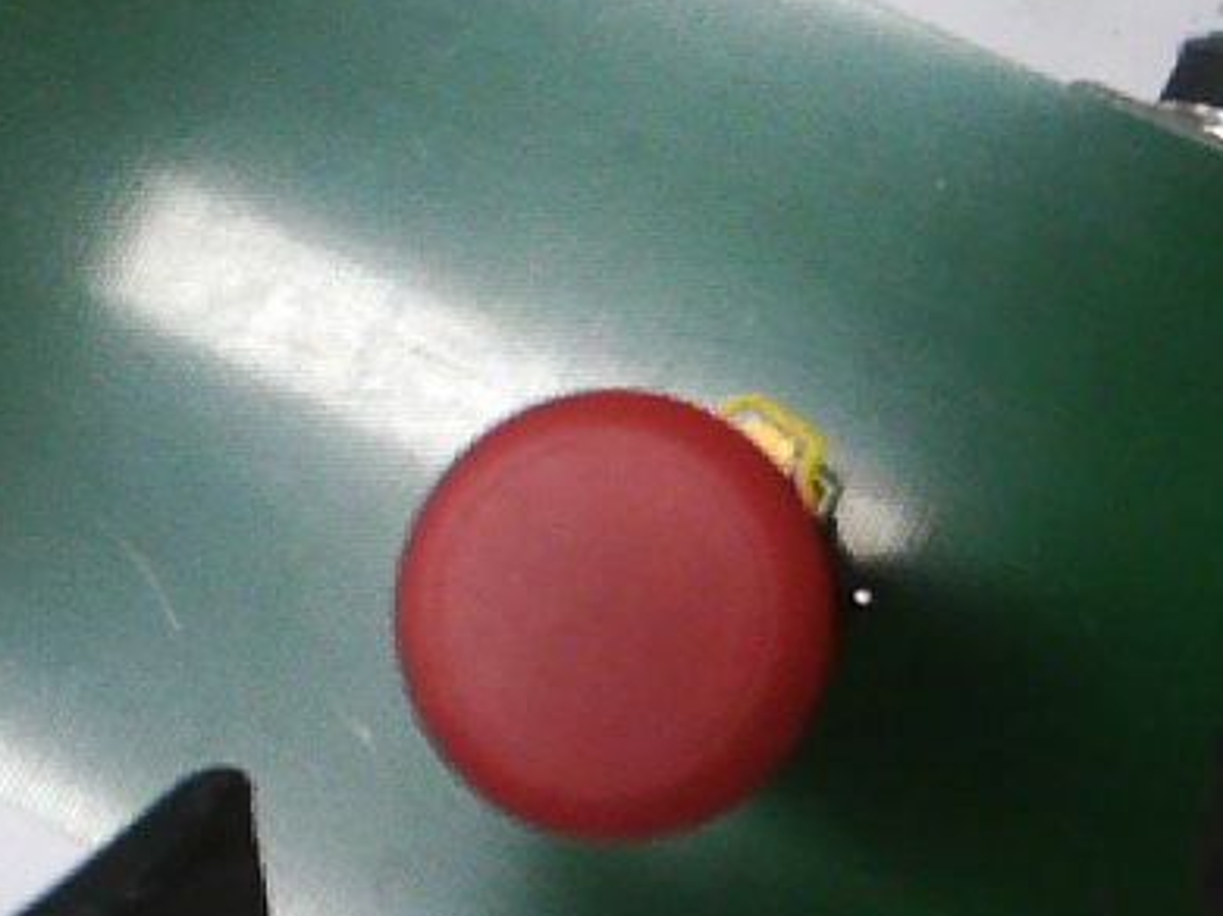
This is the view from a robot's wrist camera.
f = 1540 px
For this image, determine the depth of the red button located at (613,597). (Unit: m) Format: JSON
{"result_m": 0.120}
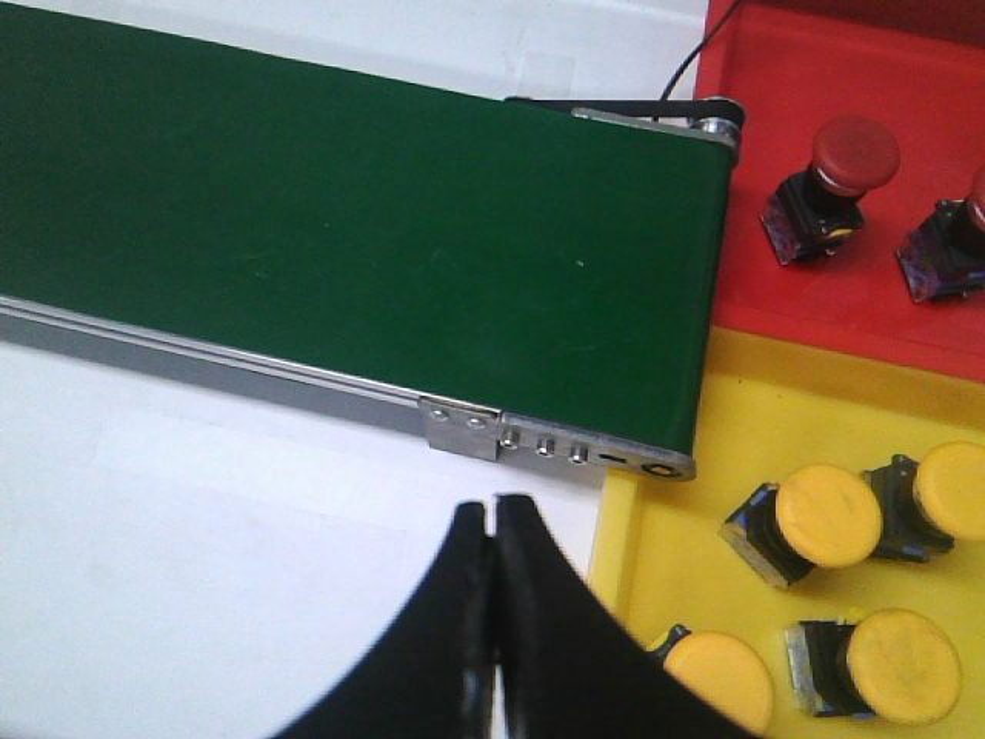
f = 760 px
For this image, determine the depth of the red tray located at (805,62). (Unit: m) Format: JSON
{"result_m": 0.454}
